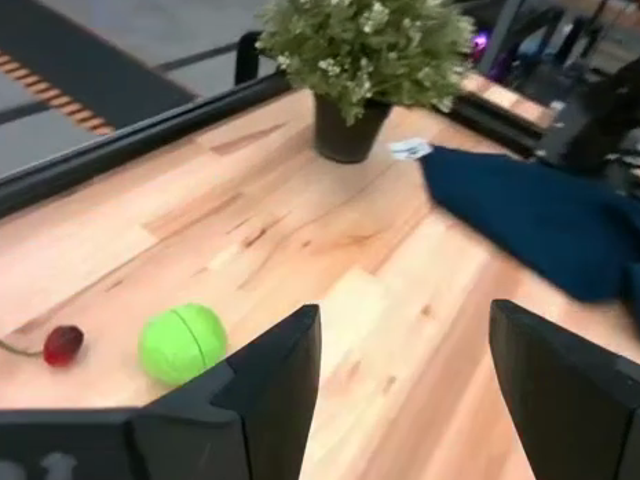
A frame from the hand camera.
Measured from the camera, the small lime-green toy ball at x=182, y=344 is 270 mm away.
Of pixel x=175, y=336 and pixel x=62, y=223, the camera is closer to pixel x=175, y=336.
The distance from the camera to pixel x=470, y=125 exceeds that to pixel x=175, y=328 by 333 mm.
The distance from the camera to pixel x=142, y=204 is 397 mm.
Pixel x=456, y=151 has a depth from the camera of 548 mm.
